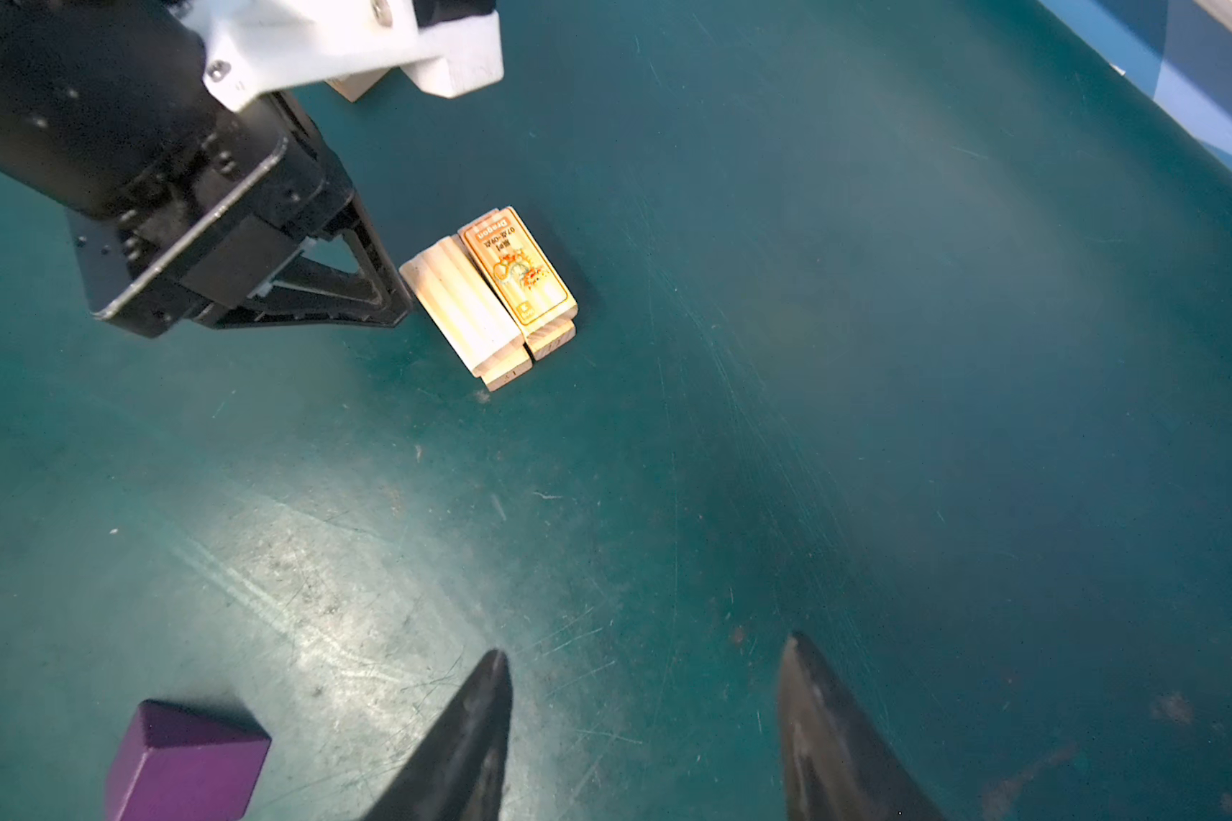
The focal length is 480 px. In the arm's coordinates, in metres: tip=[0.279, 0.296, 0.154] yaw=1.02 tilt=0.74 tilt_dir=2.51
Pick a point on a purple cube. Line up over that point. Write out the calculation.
Purple cube: at (185, 768)
Where the gripper would land: (597, 594)
Offset right in the picture ~ -0.157 m
Offset up in the picture ~ -0.054 m
Picture right, in the arm's axes = (cos(yaw), sin(yaw)) = (cos(1.02), sin(1.02)) = (0.523, 0.852)
Picture up, in the arm's axes = (-sin(yaw), cos(yaw)) = (-0.852, 0.523)
Move = offset right * picture right + offset up * picture up = -0.157 * (0.523, 0.852) + (-0.054) * (-0.852, 0.523) = (-0.036, -0.162) m
Target = tip + move = (0.279, 0.296) + (-0.036, -0.162) = (0.243, 0.134) m
Length of the move = sqrt((-0.036)**2 + (-0.162)**2) = 0.166 m
Lined up before the move (within 0.02 m)? 0.166 >= 0.02, so no
